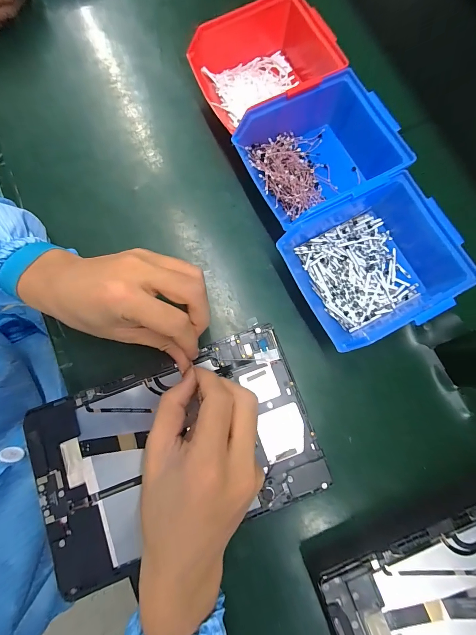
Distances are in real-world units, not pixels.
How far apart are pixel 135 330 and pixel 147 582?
16.0cm

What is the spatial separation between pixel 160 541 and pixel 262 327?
176mm

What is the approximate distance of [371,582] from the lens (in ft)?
0.864

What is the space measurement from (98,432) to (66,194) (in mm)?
262

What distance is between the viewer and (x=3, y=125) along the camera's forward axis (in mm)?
331

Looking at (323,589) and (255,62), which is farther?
(255,62)

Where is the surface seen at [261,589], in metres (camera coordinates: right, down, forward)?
(0.019, 0.243, 0.287)

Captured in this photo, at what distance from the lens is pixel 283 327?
0.317 metres

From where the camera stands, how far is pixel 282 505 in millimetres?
268

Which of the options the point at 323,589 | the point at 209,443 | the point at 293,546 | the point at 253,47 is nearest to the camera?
the point at 209,443

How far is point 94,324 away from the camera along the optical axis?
0.697 feet

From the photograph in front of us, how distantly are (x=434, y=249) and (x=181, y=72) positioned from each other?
14.24 inches

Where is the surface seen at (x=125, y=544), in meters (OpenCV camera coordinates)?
(-0.096, 0.188, 0.256)

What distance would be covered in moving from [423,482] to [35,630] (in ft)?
1.455

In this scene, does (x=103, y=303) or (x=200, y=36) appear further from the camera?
(x=200, y=36)

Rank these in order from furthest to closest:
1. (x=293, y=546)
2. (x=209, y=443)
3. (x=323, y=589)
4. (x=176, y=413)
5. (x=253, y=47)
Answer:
(x=253, y=47) → (x=293, y=546) → (x=323, y=589) → (x=176, y=413) → (x=209, y=443)

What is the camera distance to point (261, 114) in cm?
28.3

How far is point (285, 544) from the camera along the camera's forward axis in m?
0.289

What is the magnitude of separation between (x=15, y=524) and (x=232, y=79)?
0.495m

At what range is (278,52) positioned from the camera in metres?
0.350

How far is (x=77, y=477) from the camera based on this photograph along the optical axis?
260 mm

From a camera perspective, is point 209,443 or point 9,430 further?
point 9,430

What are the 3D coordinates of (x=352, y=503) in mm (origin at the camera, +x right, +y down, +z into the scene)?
(103, 168, 289)
